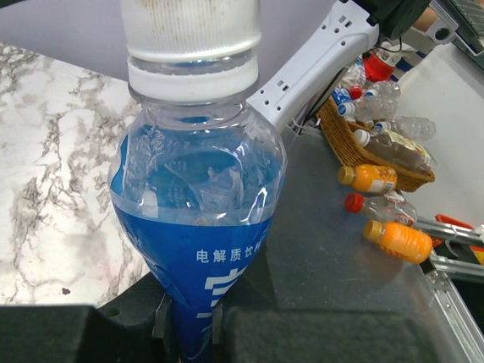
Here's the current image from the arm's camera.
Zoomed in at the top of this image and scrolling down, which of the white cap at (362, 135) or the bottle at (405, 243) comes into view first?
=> the white cap
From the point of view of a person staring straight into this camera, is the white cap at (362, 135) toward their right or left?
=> left
